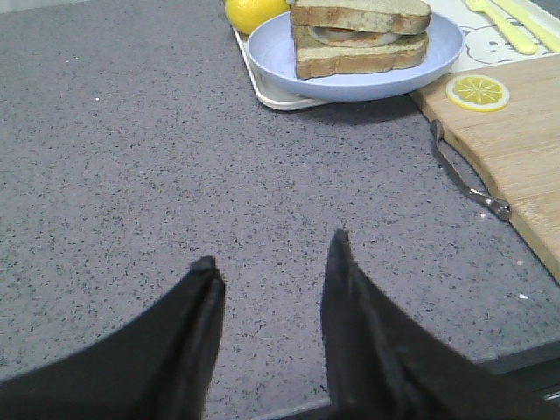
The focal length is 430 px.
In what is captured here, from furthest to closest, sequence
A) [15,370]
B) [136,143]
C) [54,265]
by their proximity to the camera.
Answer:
[136,143], [54,265], [15,370]

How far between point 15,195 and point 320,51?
0.316 meters

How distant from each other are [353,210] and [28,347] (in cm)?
24.4

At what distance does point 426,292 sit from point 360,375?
0.220 m

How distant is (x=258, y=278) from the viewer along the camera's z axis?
30.3 centimetres

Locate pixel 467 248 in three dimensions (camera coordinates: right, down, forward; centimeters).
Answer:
(13.4, 4.2, 31.0)

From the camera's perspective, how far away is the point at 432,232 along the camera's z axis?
323mm

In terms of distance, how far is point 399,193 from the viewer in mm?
351

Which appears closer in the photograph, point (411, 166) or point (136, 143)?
point (411, 166)

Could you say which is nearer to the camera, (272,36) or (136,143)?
(136,143)

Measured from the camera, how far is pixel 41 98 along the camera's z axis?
1.565 ft

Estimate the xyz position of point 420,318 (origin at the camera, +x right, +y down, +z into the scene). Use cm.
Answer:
(8.9, 8.2, 27.6)

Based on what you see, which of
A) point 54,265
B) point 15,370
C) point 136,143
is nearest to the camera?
point 15,370

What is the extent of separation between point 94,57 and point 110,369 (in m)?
0.548

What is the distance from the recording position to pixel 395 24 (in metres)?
0.420

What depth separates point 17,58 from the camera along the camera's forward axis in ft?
1.780

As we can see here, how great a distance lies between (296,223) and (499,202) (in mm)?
153

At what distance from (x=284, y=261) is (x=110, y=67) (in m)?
0.350

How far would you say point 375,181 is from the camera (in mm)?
363

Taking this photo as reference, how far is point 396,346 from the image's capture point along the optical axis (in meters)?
0.075

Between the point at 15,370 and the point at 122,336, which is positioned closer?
the point at 122,336

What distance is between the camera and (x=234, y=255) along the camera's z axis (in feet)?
1.045

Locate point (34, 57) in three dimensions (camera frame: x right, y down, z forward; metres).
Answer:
(-0.308, -0.167, 0.542)
